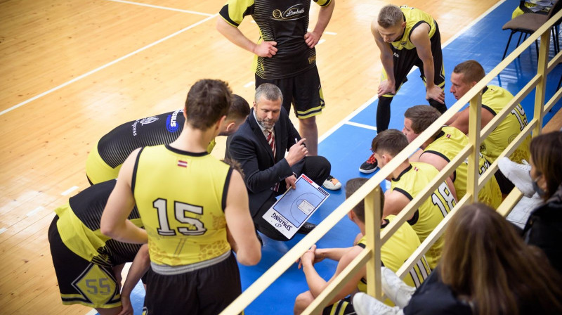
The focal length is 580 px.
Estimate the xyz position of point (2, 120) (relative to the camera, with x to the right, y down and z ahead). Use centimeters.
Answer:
(-340, -45, 712)

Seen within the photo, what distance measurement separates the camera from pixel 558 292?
1879 millimetres

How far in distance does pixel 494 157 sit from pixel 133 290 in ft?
9.66

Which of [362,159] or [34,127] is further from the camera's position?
[34,127]

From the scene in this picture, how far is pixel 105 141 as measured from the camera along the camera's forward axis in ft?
13.3

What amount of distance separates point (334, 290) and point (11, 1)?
11.4 m

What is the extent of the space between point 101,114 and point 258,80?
276cm

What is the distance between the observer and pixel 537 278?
6.12 ft

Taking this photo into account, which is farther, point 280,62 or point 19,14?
point 19,14

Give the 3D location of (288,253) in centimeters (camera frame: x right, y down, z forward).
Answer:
(3, 34, 204)

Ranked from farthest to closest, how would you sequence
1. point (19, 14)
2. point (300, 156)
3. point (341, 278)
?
point (19, 14) > point (300, 156) > point (341, 278)

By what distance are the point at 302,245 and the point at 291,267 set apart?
2.40 meters

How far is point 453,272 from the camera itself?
192 centimetres

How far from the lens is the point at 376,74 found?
24.6 ft

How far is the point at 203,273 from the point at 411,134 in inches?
90.0

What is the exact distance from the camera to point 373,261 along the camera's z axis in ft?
8.21

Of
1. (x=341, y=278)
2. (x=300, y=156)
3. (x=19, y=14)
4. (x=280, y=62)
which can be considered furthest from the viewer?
(x=19, y=14)

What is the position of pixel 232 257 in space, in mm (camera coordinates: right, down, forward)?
(-236, 491, 2863)

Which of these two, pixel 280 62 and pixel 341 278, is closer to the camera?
pixel 341 278

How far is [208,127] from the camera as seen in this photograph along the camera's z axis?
2.45 m

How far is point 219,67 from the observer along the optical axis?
805 cm

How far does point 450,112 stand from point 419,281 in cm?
94

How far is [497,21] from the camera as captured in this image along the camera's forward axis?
8.72m
